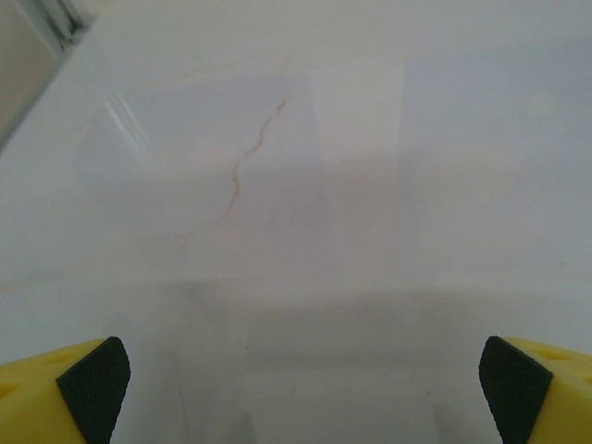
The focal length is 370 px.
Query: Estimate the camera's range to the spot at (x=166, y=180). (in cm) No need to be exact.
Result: 21
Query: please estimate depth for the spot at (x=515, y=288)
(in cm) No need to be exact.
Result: 14
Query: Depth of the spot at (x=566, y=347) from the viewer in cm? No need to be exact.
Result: 13
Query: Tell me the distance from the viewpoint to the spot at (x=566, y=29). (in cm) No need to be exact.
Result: 24
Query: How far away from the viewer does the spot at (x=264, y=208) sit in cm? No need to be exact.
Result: 19
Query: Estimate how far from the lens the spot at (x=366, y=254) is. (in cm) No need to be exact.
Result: 16
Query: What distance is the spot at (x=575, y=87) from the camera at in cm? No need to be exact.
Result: 20
